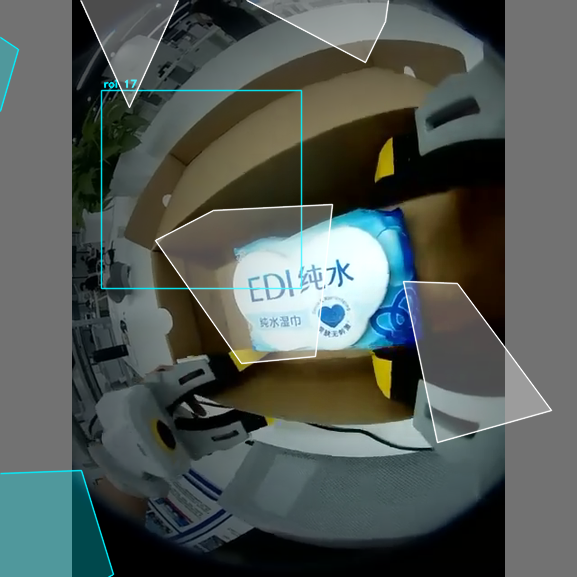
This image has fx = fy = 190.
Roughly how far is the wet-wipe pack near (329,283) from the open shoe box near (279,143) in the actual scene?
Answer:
approximately 0.086 metres
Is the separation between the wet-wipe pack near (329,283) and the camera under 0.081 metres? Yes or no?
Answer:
no
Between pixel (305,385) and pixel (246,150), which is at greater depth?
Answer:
pixel (305,385)
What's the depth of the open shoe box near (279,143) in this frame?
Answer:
approximately 0.090 metres
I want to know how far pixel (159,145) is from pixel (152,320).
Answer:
approximately 0.533 metres
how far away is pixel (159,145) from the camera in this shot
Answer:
approximately 0.387 metres
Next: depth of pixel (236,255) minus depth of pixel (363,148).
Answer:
approximately 0.067 metres
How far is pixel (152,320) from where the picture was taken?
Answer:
approximately 0.368 metres
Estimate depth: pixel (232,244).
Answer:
approximately 0.202 metres
